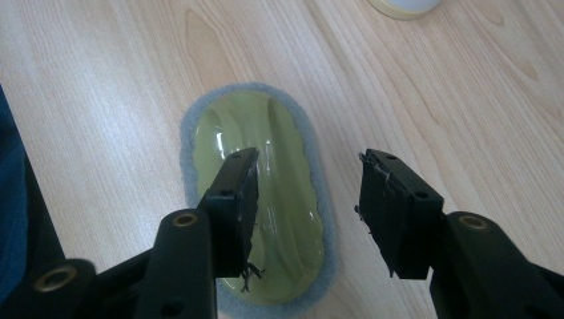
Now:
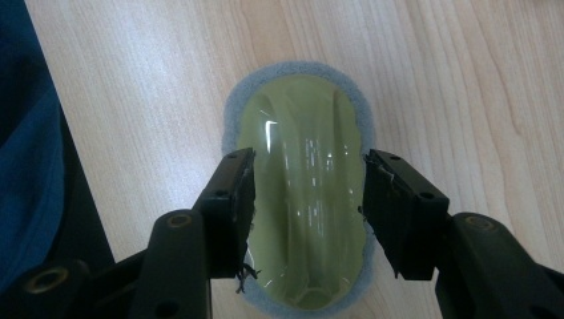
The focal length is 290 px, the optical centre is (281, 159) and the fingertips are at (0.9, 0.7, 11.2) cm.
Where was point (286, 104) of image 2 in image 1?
[231, 113]
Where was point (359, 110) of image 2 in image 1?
[297, 116]
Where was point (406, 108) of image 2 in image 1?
[340, 114]
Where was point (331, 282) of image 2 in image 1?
[295, 270]
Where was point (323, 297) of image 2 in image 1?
[289, 284]
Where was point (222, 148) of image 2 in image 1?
[180, 164]
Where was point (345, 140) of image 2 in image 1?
[287, 141]
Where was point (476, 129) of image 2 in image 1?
[403, 124]
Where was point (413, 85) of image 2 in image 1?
[342, 95]
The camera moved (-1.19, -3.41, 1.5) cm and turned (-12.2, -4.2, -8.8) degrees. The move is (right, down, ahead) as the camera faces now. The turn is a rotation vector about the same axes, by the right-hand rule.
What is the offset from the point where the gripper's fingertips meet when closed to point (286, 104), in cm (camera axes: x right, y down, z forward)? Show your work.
Match in image 1: (231, 113)
Lens distortion: small
Without the rotation = (231, 113) rotated by (12.2, 4.2, 8.8) degrees = (263, 41)
Disparity in y = 41 - 104 = -63 px
Pixels from centre = 41 - 159 = -118 px
Depth = (focal length * move down - pixels from centre * move ahead) / disparity = (290 * (-3.41) - (-118) * 1.5) / (-63) = (-988.9 - (-177)) / (-63) = -811.9 / (-63) = 12.9 cm
Right of the camera = (x - centre x) * depth / focal length = (286 - 281) * 12.9 / 290 = 0.2 cm
Down from the camera = (y - centre y) * depth / focal length = (104 - 159) * 12.9 / 290 = -2.4 cm
Offset = (right, down, depth) - fingertips = (0.2, -2.4, 12.9) - (0.9, 0.7, 11.2) = (-0.7, -3.1, 1.7) cm
Between the fingers? no
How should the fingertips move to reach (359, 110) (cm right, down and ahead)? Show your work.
Match in image 1: (297, 116)
Lens distortion: small
Without the rotation = (297, 116) rotated by (12.2, 4.2, 8.8) degrees = (332, 54)
Disparity in y = 54 - 110 = -56 px
Pixels from centre = 54 - 159 = -105 px
Depth = (focal length * move down - pixels from centre * move ahead) / disparity = (290 * (-3.41) - (-105) * 1.5) / (-56) = (-988.9 - (-157.5)) / (-56) = -831.4 / (-56) = 14.8 cm
Right of the camera = (x - centre x) * depth / focal length = (359 - 281) * 14.8 / 290 = 4.0 cm
Down from the camera = (y - centre y) * depth / focal length = (110 - 159) * 14.8 / 290 = -2.5 cm
Offset = (right, down, depth) - fingertips = (4.0, -2.5, 14.8) - (0.9, 0.7, 11.2) = (3.1, -3.2, 3.6) cm
Between the fingers? no
